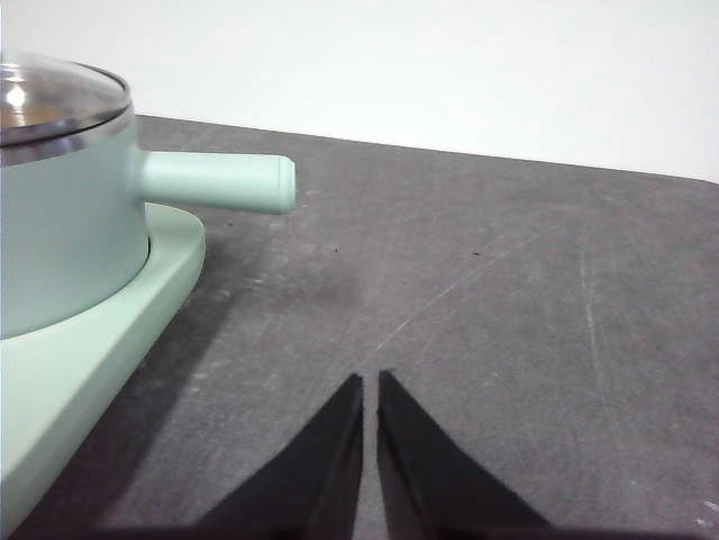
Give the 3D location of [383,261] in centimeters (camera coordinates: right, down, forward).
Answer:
(1.3, -0.6, 43.3)

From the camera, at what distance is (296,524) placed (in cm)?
6.6

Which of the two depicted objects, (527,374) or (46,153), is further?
(527,374)

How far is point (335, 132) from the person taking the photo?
70.8cm

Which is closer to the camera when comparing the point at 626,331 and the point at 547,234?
the point at 626,331

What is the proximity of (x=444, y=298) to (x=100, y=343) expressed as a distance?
0.240 meters

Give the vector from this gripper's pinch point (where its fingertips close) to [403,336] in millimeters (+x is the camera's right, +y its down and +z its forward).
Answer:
(23, 17, 224)

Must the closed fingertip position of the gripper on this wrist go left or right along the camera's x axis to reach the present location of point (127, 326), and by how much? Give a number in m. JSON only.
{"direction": "left", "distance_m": 0.118}

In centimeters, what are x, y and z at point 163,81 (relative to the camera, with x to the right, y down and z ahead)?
(-28.2, -25.7, 70.0)

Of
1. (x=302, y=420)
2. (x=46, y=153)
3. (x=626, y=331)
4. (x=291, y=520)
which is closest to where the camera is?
(x=291, y=520)

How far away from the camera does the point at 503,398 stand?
30.4cm

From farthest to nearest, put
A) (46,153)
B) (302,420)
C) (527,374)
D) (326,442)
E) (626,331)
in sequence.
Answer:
(626,331)
(527,374)
(302,420)
(46,153)
(326,442)

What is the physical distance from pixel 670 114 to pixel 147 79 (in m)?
0.692

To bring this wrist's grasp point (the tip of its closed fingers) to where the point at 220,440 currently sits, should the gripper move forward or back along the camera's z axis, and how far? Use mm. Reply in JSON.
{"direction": "forward", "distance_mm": 139}

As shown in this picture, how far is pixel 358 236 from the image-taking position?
1.534 feet

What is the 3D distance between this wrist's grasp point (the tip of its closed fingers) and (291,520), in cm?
5.7

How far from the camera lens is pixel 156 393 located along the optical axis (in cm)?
28.5

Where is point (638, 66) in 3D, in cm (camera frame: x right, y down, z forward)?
(33.2, -24.7, 62.5)

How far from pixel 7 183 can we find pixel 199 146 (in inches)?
17.80

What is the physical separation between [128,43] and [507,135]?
0.521m

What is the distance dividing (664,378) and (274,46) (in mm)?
580

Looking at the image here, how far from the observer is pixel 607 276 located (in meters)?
0.443

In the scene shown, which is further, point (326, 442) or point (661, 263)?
point (661, 263)

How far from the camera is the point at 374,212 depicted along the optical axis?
517 millimetres

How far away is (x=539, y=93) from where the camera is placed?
653mm

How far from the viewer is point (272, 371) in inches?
12.13

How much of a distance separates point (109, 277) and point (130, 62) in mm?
550
